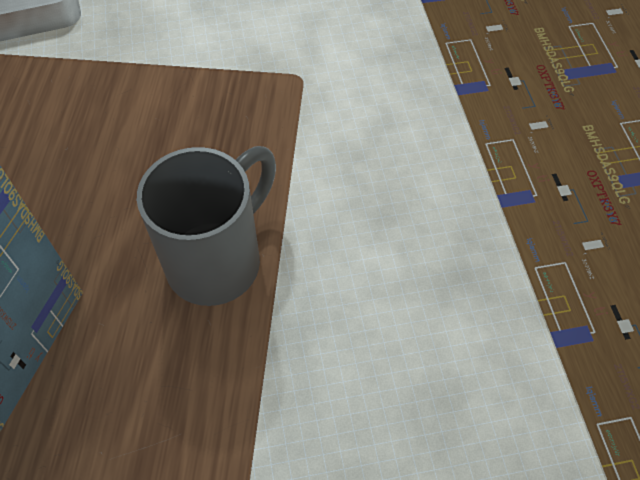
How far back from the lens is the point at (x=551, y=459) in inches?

17 inches

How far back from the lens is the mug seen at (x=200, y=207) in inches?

19 inches

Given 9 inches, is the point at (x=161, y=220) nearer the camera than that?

nope

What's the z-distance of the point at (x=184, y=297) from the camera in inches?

19 inches

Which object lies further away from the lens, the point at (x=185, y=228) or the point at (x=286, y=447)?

the point at (x=185, y=228)

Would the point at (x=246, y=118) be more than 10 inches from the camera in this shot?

yep

